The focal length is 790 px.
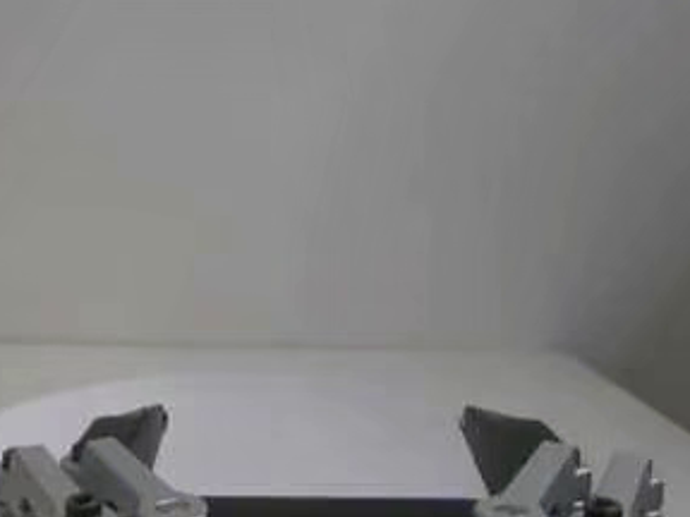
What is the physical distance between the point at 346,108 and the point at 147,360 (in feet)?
0.90

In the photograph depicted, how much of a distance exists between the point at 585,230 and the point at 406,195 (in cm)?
17.0

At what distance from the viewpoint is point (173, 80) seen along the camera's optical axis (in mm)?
654

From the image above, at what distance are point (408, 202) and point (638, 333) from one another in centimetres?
25.2

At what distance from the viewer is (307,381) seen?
60.2 cm

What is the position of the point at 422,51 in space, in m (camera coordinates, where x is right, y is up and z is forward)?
(0.066, 0.179, 0.682)

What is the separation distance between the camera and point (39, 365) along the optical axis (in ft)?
2.01

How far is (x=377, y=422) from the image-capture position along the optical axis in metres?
0.53

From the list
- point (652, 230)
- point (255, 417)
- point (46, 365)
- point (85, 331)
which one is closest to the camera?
point (255, 417)

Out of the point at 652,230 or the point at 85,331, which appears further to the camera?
the point at 652,230

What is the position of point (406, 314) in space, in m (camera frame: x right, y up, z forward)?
(0.053, -0.050, 0.717)

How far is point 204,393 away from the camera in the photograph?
528 millimetres

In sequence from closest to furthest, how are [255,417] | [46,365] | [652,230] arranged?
[255,417] < [46,365] < [652,230]

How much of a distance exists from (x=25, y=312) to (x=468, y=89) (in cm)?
43.3

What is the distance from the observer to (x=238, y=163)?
673 millimetres

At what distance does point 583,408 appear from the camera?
591mm

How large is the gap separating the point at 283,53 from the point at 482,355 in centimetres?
31.6

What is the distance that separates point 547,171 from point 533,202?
0.099ft

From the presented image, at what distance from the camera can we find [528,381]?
64.8 cm

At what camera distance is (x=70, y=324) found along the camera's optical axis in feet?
2.20

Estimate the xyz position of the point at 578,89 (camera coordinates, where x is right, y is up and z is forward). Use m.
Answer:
(0.204, 0.150, 0.709)

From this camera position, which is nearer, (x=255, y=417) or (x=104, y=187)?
(x=255, y=417)
